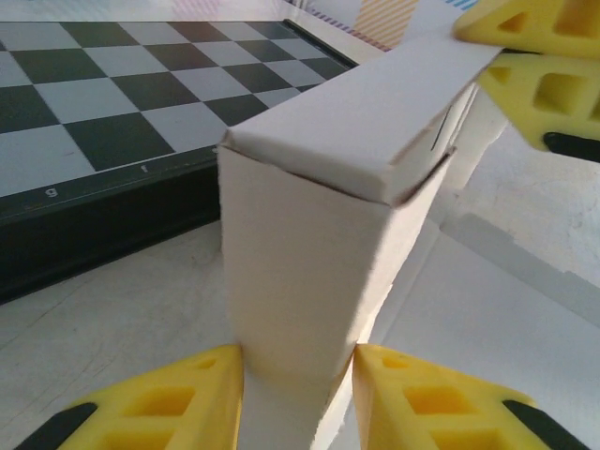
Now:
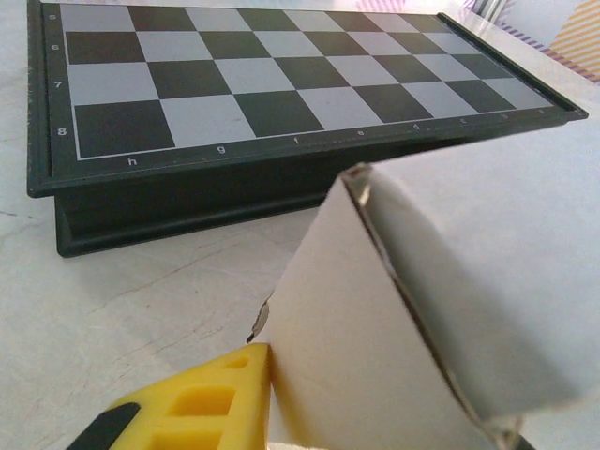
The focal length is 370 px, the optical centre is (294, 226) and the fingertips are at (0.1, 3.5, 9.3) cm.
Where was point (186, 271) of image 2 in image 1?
[55, 312]
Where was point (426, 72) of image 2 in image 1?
[277, 79]
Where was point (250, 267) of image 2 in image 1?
[130, 287]
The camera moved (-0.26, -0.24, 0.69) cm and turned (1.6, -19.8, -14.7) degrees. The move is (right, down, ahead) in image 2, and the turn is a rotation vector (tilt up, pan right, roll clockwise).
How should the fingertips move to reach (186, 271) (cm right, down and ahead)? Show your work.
Same point in image 1: (55, 312)
Lens distortion: small
Corrected for the turn = (55, 312) rotated by (-1.6, 19.8, 14.7) degrees = (194, 270)
Disparity in x = 194 - 186 = 8 px, too small to triangulate
Estimated depth ≈ 17.4 cm
Right of the camera = (x - centre x) · depth / focal length = (186 - 294) · 17.4 / 370 = -5.1 cm
Down from the camera = (y - centre y) · depth / focal length = (271 - 226) · 17.4 / 370 = 2.1 cm
Offset = (right, down, depth) - fingertips = (-5.1, 2.1, 17.4) - (0.1, 3.5, 9.3) = (-5.2, -1.4, 8.1) cm
If I closed now, would that point be between the fingertips? no
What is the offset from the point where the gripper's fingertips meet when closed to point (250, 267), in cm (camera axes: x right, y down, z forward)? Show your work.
Same point in image 1: (130, 287)
Lens distortion: small
Corrected for the turn = (130, 287) rotated by (-1.6, 19.8, 14.7) degrees = (256, 267)
Disparity in x = 256 - 250 = 6 px, too small to triangulate
Estimated depth ≈ 18.2 cm
Right of the camera = (x - centre x) · depth / focal length = (250 - 294) · 18.2 / 370 = -2.2 cm
Down from the camera = (y - centre y) · depth / focal length = (267 - 226) · 18.2 / 370 = 2.0 cm
Offset = (right, down, depth) - fingertips = (-2.2, 2.0, 18.2) - (0.1, 3.5, 9.3) = (-2.3, -1.5, 8.9) cm
If I closed now, would that point be between the fingertips? no
